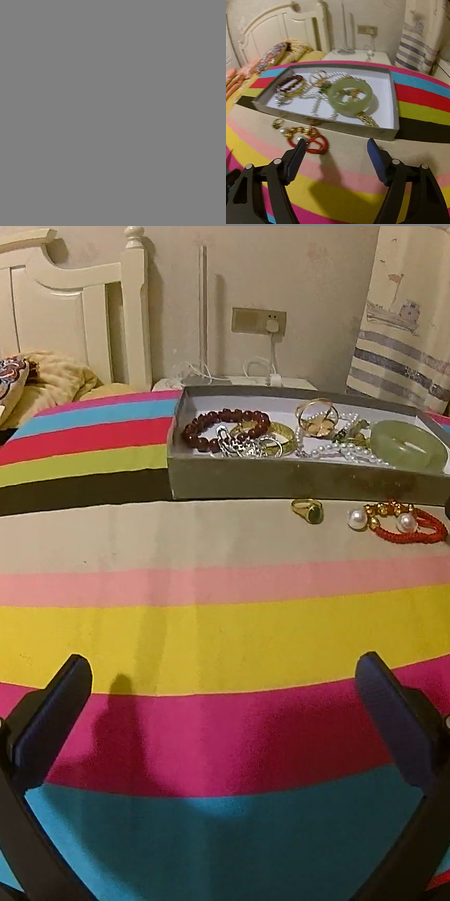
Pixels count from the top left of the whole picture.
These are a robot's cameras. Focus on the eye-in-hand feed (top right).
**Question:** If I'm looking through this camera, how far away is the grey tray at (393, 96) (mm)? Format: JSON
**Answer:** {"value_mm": 165}

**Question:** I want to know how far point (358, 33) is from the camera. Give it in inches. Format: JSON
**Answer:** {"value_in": 28.9}

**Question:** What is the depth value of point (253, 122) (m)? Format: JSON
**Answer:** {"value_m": 0.192}

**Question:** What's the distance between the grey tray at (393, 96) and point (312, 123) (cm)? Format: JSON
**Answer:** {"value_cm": 14.5}

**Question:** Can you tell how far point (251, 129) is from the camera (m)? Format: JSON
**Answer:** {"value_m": 0.177}

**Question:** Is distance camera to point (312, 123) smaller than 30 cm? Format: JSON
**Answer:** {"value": true}

